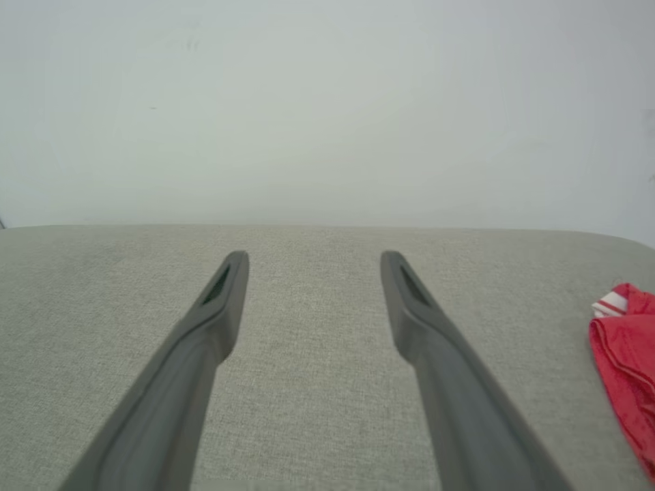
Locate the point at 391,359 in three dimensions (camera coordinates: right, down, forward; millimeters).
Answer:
(50, 88, 261)

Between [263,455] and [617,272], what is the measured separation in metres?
0.388

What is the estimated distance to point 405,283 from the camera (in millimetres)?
93

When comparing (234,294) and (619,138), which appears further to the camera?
(619,138)

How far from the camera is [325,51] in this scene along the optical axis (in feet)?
1.678

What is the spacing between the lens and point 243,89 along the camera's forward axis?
1.828 ft

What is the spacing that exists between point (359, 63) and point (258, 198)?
0.983 ft

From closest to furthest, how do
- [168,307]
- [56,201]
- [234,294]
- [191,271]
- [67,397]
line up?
[234,294] → [67,397] → [168,307] → [191,271] → [56,201]

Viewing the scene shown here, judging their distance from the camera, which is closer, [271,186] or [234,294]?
[234,294]

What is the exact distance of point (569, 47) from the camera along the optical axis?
0.471m

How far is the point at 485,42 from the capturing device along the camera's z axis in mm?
481

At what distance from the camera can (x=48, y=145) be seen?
67.4 centimetres

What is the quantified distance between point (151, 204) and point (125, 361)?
1.703 ft

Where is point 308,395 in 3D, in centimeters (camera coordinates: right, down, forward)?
(-1.4, 10.7, 23.8)

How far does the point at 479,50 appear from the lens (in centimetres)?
48.7

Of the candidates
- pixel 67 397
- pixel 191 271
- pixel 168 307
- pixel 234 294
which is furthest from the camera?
pixel 191 271

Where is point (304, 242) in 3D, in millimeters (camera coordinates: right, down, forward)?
(-30, -4, 438)

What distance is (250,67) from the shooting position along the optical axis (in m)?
0.538

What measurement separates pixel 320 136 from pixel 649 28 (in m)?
0.485

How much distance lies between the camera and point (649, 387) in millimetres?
215

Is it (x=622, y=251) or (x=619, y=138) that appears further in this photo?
(x=619, y=138)

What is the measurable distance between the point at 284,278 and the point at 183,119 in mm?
421

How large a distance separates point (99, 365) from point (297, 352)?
16.7 cm
